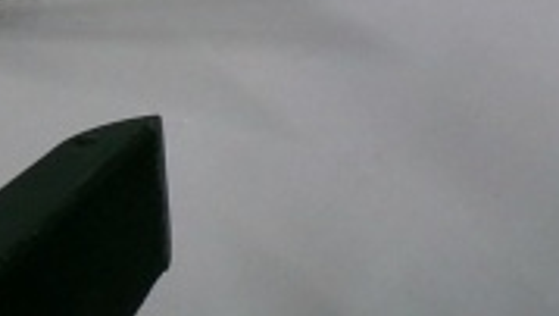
Operator: Of the spot at x=288, y=186 and the spot at x=126, y=154, which sits deeper in the scene?
Robot: spot at x=288, y=186
Operator: Of the spot at x=551, y=258 and the spot at x=513, y=64, which sits deeper in the scene?
Robot: spot at x=513, y=64
Operator: Quick one: depth of the spot at x=223, y=76 (centimetres)? No need to be exact.
Robot: 18
Operator: How much distance separates the camera from the spot at x=279, y=48 (centimetres)? No need to be exact.
Robot: 18
Operator: Where along the depth axis is the spot at x=251, y=20, counting from the camera (centimetres)? No need to be exact.
Robot: 19
